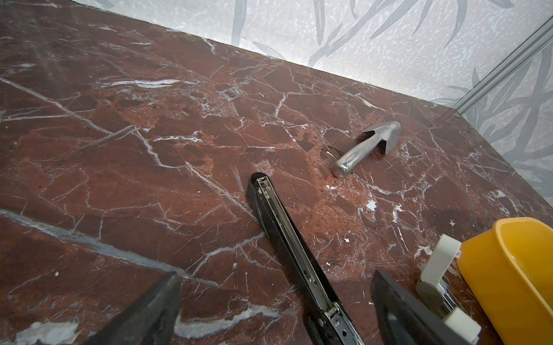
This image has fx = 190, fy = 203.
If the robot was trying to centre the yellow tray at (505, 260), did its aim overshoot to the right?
no
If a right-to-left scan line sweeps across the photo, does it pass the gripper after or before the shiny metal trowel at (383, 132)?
after
